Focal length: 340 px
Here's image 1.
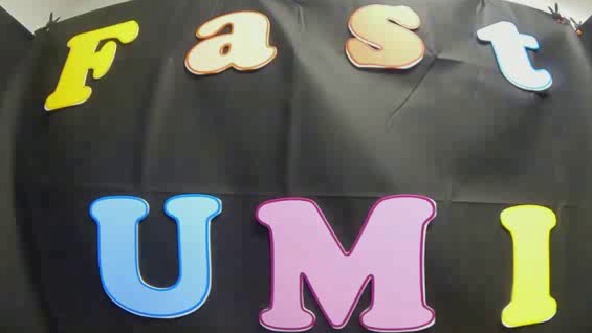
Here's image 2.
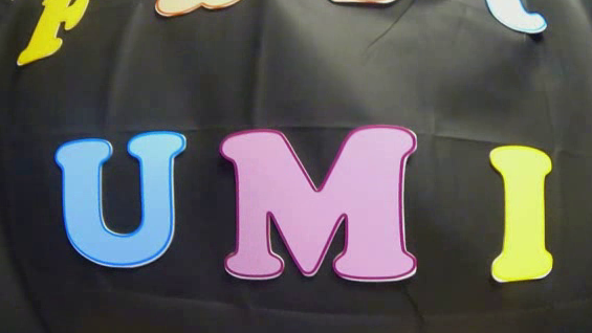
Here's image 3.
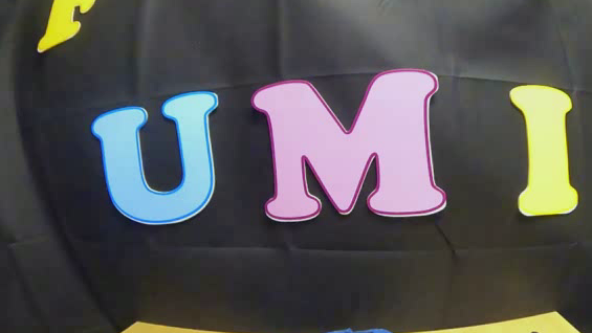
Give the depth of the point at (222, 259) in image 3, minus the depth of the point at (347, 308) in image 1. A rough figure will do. 10 cm
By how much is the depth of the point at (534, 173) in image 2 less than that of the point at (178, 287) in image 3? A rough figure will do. 18 cm
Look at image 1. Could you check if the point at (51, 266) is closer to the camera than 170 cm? Yes
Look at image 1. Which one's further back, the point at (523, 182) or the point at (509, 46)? The point at (509, 46)
